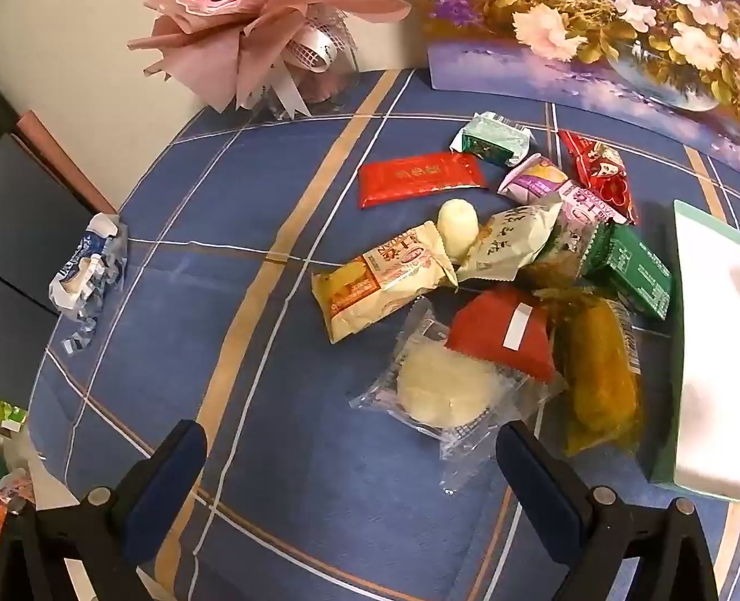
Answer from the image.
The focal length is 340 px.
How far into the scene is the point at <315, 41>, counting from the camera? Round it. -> 0.28 m
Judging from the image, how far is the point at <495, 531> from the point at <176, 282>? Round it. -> 0.37 m
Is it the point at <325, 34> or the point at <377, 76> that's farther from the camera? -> the point at <377, 76>
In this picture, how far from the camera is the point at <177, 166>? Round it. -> 0.47 m
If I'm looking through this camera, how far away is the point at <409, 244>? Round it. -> 0.23 m
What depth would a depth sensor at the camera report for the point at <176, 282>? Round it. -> 0.33 m
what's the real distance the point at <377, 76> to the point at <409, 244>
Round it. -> 0.38 m
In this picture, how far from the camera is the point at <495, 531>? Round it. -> 0.16 m
